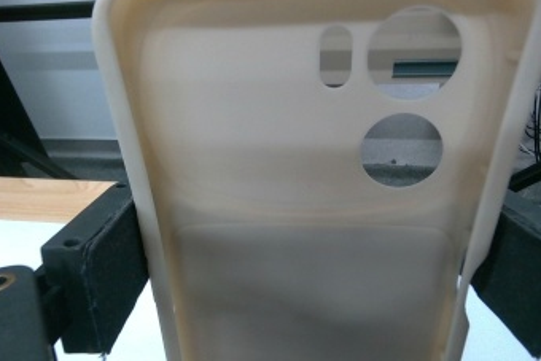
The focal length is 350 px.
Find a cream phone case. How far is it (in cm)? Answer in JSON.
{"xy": [315, 186], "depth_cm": 7.4}
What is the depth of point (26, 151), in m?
1.331
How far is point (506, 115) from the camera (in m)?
0.061
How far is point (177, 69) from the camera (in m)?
0.066
